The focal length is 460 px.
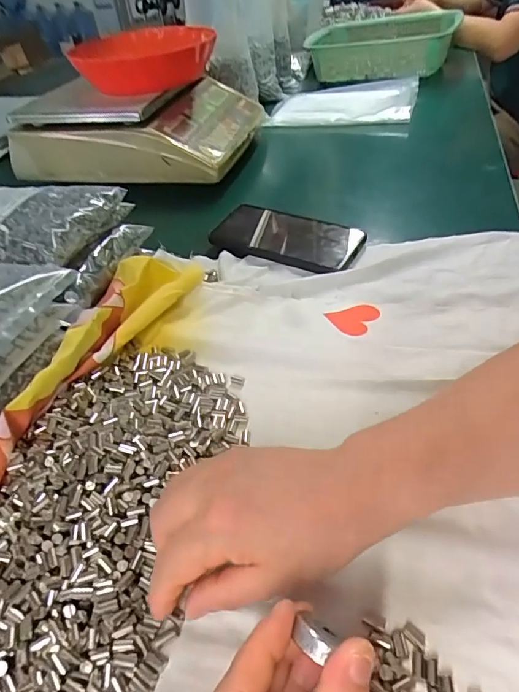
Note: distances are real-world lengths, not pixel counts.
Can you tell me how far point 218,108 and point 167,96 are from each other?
95mm

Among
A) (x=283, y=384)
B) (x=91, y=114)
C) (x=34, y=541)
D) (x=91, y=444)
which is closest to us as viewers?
(x=34, y=541)

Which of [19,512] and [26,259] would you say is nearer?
[19,512]

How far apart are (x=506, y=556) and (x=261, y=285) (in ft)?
0.95

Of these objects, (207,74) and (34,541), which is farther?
(207,74)

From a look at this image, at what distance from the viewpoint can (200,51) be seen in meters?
0.62

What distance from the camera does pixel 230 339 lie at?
39.5 centimetres

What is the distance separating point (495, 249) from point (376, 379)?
21.9 centimetres

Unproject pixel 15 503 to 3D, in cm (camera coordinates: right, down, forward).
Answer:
(-14.8, 9.6, 27.9)

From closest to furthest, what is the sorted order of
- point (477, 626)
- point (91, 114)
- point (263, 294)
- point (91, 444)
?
point (477, 626) → point (91, 444) → point (263, 294) → point (91, 114)

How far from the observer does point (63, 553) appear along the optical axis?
0.26 metres

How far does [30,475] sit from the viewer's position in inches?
11.51

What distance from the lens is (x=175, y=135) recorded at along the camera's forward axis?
607 millimetres

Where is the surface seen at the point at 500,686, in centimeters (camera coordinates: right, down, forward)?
(10.9, 15.4, 20.8)

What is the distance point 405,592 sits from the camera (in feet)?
0.79

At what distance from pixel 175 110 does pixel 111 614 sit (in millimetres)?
611

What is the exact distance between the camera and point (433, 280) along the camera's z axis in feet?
1.42

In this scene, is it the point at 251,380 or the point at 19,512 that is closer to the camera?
the point at 19,512

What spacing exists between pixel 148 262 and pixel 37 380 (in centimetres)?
15.5

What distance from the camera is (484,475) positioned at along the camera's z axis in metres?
0.24

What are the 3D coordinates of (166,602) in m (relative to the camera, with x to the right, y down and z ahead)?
(-0.045, 0.126, 0.225)

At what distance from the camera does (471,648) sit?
22.0cm

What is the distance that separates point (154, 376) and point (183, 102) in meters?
0.47
